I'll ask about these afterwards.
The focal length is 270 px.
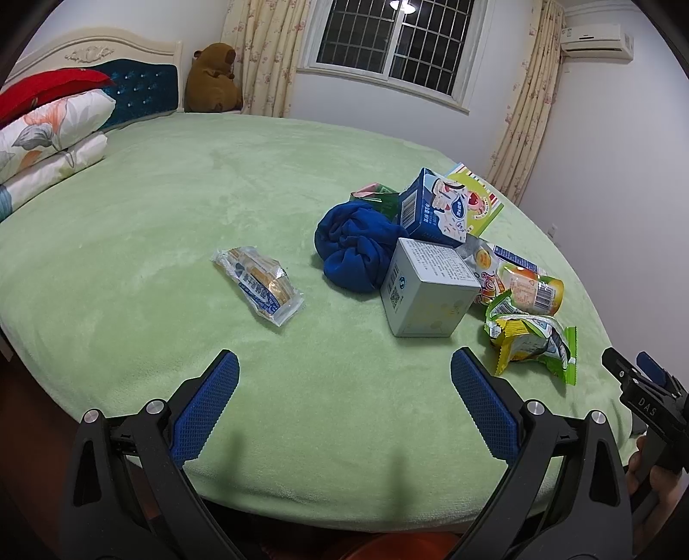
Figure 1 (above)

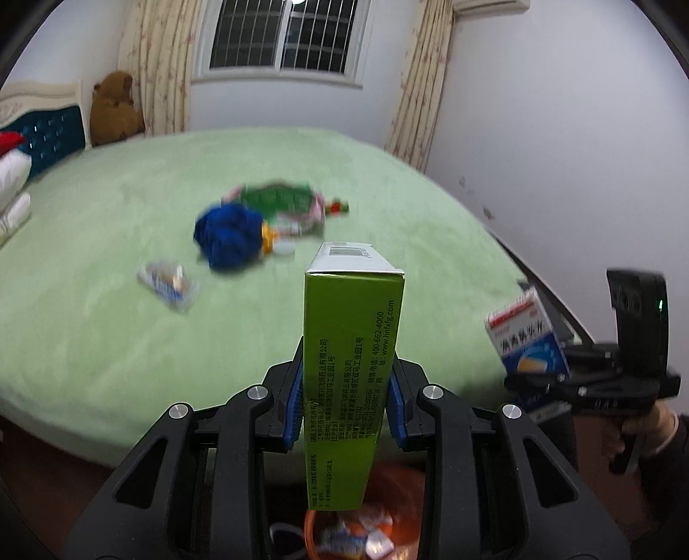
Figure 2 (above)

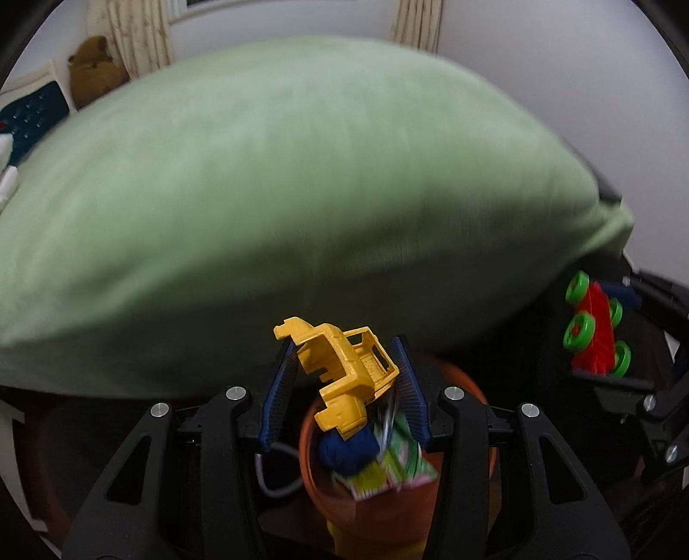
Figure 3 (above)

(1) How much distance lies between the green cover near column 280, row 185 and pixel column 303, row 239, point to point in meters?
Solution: 0.036
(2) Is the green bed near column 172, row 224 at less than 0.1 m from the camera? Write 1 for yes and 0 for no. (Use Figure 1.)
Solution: 0
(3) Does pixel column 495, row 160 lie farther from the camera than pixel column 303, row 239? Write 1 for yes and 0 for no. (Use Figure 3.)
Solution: 1
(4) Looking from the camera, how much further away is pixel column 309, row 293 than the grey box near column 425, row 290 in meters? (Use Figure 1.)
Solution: 0.054
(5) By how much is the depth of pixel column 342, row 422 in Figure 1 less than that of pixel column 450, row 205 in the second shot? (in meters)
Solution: 0.555
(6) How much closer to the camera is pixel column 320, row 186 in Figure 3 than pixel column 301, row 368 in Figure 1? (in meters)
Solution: 0.043
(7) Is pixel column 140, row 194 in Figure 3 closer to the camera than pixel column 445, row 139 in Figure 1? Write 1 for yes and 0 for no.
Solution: 1
